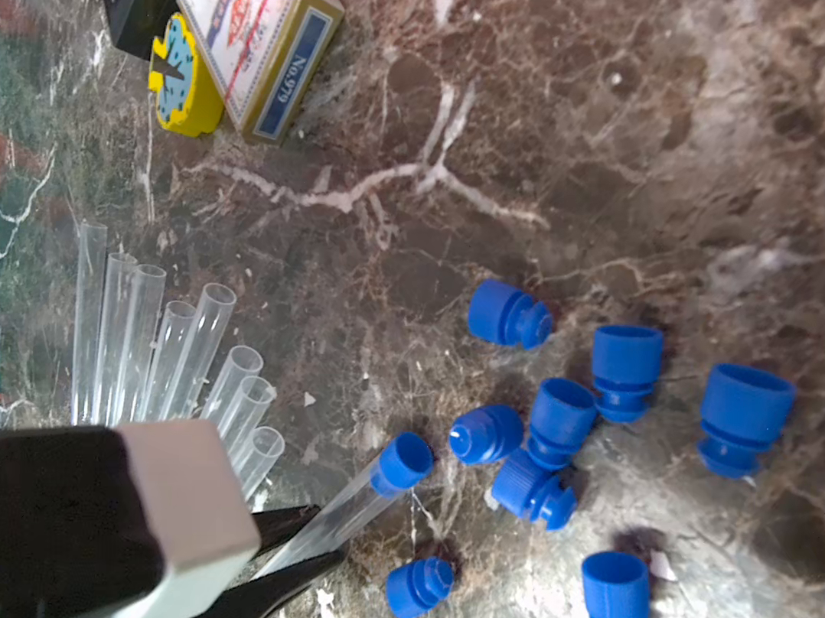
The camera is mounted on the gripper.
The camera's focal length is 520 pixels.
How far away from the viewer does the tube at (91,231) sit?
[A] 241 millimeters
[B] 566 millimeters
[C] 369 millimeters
C
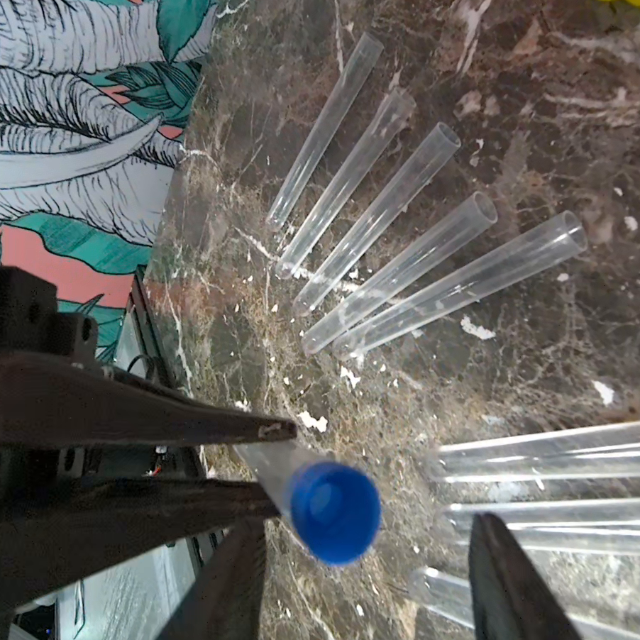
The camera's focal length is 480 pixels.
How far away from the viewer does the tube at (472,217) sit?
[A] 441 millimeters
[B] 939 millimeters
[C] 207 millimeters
C
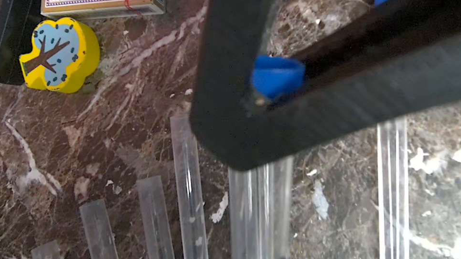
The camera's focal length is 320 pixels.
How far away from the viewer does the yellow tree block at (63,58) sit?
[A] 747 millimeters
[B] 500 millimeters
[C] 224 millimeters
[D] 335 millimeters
C
